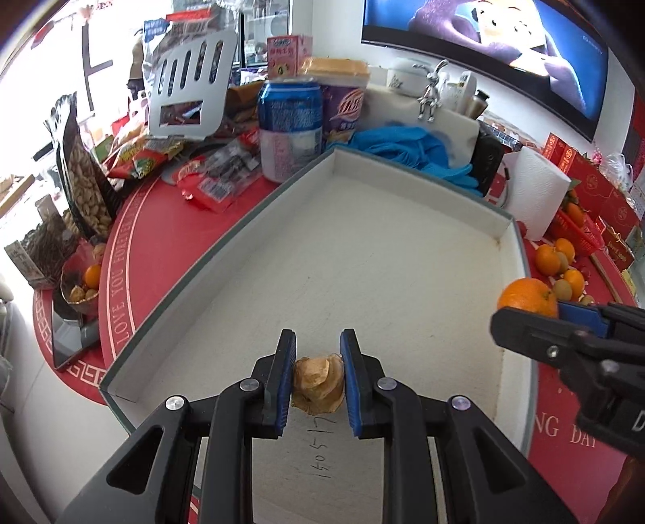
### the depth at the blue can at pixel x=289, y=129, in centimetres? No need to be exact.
18cm

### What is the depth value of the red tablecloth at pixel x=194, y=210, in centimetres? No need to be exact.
20cm

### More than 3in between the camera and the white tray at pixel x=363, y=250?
Yes

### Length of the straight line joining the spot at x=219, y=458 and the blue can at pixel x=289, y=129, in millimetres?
208mm

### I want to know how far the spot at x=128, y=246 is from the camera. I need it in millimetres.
166mm

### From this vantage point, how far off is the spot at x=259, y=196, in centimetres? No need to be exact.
21cm

